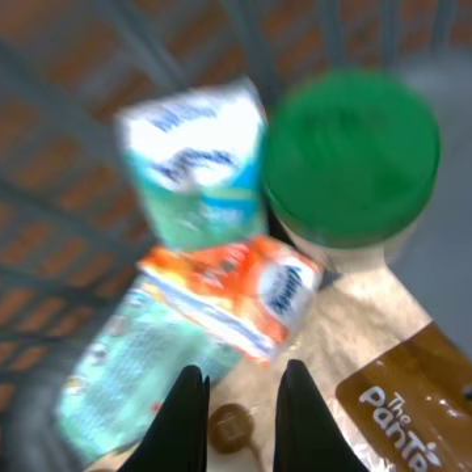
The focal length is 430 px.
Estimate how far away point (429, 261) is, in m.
0.218
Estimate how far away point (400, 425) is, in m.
0.189
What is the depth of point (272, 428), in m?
0.201
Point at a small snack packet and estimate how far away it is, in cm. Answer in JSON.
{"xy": [241, 286], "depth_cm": 19.3}
